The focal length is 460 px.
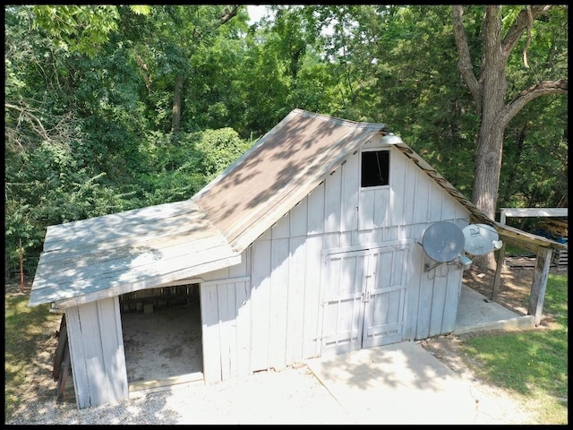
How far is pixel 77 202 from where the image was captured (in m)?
14.1

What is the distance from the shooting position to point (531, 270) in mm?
15367

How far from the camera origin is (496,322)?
11.0 metres

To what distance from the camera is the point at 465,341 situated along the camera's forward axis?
10422 mm

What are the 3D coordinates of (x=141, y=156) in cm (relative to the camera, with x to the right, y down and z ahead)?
(-599, -241, 1914)

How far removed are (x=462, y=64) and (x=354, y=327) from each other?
9.50 m

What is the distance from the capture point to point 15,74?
45.9ft

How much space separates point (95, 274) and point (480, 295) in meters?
9.99

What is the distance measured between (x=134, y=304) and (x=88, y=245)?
2.54 m

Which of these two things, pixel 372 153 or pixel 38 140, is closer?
pixel 372 153

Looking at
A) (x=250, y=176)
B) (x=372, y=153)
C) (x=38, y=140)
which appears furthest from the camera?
(x=38, y=140)

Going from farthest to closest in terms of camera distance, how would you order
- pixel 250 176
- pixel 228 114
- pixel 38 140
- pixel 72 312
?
1. pixel 228 114
2. pixel 38 140
3. pixel 250 176
4. pixel 72 312

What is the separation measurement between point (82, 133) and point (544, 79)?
15727 millimetres

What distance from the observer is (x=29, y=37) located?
13578mm

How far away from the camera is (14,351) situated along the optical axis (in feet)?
32.3

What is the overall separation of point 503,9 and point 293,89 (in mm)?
13543

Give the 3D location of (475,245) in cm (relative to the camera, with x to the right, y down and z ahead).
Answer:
(395, 64, 969)

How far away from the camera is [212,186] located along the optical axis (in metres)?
12.9

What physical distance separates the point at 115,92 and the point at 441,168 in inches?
467

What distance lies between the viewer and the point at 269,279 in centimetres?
876

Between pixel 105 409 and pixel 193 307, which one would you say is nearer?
pixel 105 409

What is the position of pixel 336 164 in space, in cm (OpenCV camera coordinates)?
(90, -92, 842)

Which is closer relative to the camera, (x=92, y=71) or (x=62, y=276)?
(x=62, y=276)
